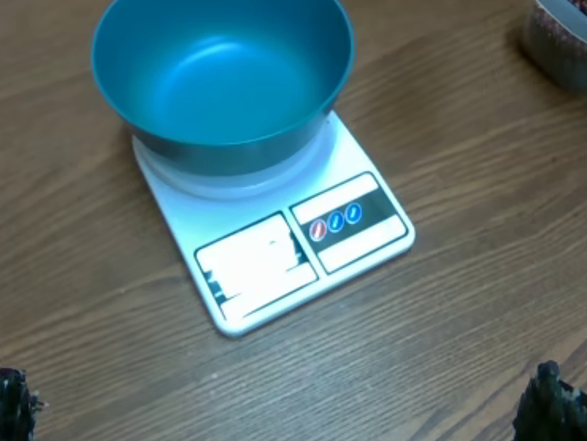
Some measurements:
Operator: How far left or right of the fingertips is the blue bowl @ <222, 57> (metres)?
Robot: 0.05 m to the left
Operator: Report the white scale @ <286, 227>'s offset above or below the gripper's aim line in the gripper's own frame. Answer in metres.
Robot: 0.09 m down
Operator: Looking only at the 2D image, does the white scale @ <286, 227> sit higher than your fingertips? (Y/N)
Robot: Y
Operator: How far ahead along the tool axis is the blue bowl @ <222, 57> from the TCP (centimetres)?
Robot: ~35 cm
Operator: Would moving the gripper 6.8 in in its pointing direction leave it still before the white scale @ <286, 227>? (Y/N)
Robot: Y
